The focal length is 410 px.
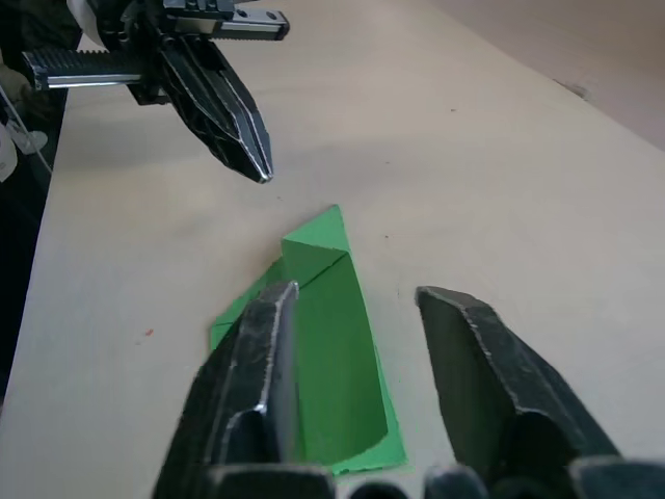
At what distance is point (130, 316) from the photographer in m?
0.187

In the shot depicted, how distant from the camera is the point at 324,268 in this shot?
0.187 metres

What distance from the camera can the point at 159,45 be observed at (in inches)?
6.94

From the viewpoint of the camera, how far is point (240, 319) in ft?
0.252

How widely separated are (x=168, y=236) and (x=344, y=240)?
0.317 feet

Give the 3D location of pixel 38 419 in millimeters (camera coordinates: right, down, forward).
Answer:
(-113, 67, 154)

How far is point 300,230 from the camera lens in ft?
0.697

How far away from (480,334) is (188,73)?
0.165 metres

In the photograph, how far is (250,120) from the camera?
17.6 cm

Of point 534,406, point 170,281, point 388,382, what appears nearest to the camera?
point 534,406

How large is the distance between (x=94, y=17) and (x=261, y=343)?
0.203 meters

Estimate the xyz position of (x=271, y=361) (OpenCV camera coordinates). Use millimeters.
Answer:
(-10, 19, 67)

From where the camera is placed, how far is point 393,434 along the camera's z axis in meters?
0.145

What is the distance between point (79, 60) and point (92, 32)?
0.020 meters

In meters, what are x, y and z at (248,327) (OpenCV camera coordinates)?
(-0.015, 0.015, 0.074)

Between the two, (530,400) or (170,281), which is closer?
(530,400)

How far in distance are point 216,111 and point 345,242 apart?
8.6 centimetres

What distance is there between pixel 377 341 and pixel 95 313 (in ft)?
0.431

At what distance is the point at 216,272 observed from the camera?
0.204 metres

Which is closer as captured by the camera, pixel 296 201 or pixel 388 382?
pixel 388 382

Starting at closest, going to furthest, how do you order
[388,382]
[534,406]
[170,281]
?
[534,406] → [388,382] → [170,281]

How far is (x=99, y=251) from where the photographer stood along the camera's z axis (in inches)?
8.47

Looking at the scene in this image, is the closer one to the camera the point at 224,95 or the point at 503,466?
the point at 503,466
